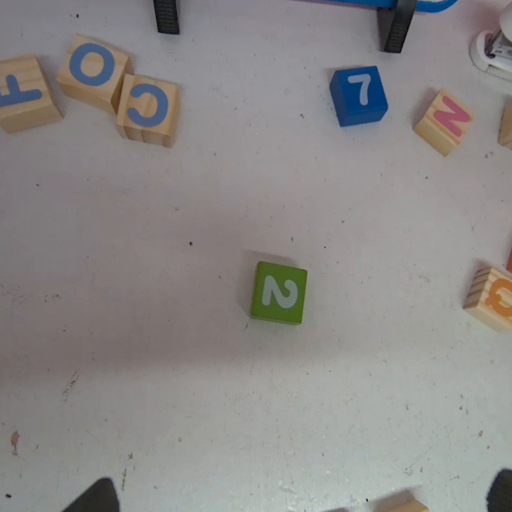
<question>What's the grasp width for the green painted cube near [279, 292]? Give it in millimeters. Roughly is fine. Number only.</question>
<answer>29</answer>
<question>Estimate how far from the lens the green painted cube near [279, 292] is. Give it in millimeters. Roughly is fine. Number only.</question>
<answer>203</answer>
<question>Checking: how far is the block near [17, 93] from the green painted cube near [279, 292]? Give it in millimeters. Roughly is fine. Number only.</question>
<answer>170</answer>
